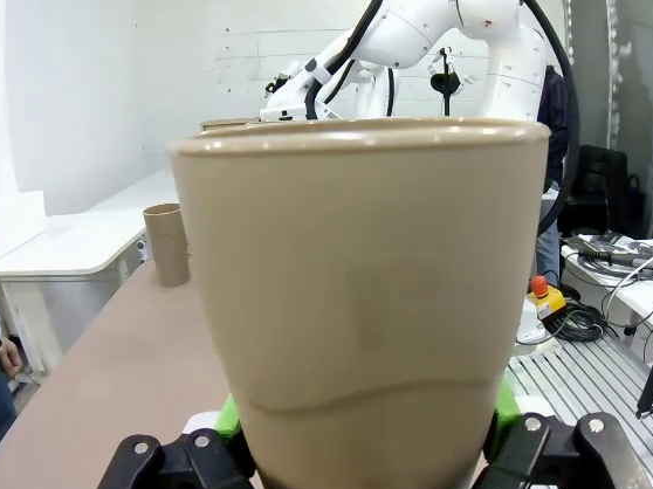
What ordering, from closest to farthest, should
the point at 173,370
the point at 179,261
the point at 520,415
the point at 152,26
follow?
the point at 520,415
the point at 173,370
the point at 179,261
the point at 152,26

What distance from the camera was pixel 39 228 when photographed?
1.273m

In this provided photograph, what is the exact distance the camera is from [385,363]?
0.243ft

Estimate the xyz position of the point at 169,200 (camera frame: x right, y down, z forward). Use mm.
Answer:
(-757, -211, 1945)

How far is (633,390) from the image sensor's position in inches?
24.82

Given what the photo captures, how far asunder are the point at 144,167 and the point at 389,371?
346.0 centimetres

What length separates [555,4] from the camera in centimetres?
308.2

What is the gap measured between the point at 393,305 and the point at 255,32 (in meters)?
3.482

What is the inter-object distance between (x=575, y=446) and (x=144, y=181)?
2.733 meters

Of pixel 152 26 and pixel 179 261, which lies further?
pixel 152 26

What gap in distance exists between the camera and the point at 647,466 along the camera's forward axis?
0.455 metres

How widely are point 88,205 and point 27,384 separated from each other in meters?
1.119

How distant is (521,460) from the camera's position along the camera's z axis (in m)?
0.084

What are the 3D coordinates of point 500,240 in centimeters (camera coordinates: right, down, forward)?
(3.0, -0.1, 6.9)

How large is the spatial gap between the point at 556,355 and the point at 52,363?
230.7 cm

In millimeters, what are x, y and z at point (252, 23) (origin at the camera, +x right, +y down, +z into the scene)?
(-589, -1751, 3029)

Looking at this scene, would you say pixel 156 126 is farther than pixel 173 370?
Yes

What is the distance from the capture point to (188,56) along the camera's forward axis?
10.025 ft

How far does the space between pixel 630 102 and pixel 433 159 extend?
11.943 feet

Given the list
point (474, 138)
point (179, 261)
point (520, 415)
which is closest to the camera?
point (474, 138)

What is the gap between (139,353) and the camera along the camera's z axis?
609 mm

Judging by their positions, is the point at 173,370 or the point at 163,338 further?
the point at 163,338

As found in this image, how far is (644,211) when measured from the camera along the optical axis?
2602mm
